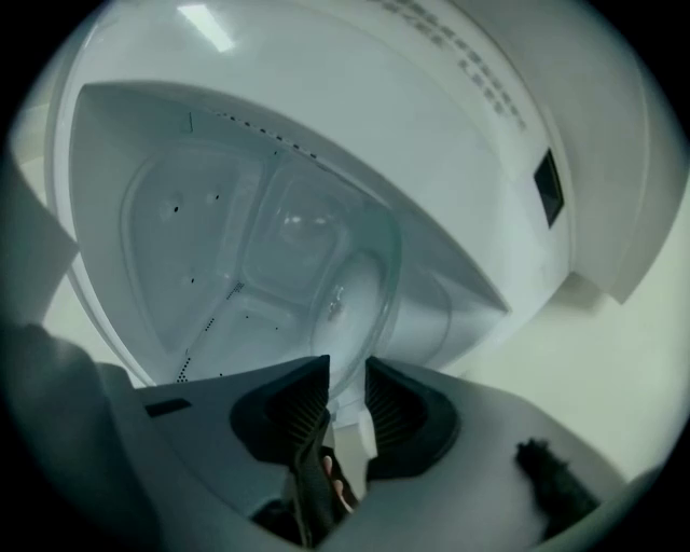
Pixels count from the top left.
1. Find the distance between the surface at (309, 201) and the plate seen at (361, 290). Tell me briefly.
Around 17 cm, point to point.
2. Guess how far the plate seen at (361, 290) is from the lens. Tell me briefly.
18 cm or so.
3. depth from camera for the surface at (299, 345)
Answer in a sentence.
It's roughly 30 cm from the lens.
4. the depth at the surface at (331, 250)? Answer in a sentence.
It's 30 cm away.
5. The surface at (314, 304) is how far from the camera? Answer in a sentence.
The depth is 34 cm.
